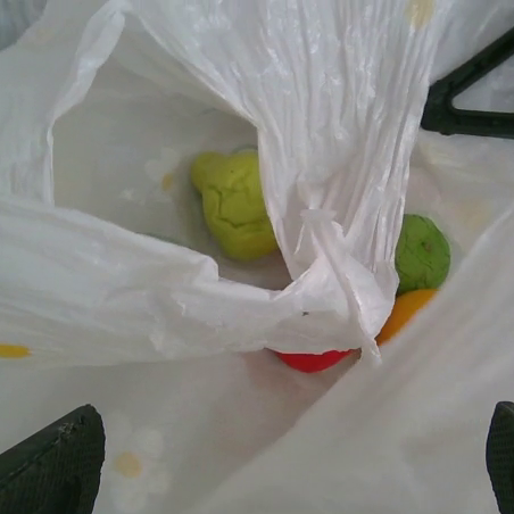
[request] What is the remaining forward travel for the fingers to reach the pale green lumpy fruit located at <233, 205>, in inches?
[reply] 7.6
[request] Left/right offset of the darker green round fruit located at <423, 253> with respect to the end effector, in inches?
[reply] right by 3.7
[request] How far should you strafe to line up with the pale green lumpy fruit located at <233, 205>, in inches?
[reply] left by 1.4
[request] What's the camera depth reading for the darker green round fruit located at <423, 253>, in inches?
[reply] 12.7
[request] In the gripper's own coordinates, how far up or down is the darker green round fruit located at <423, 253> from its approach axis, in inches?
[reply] down by 2.4
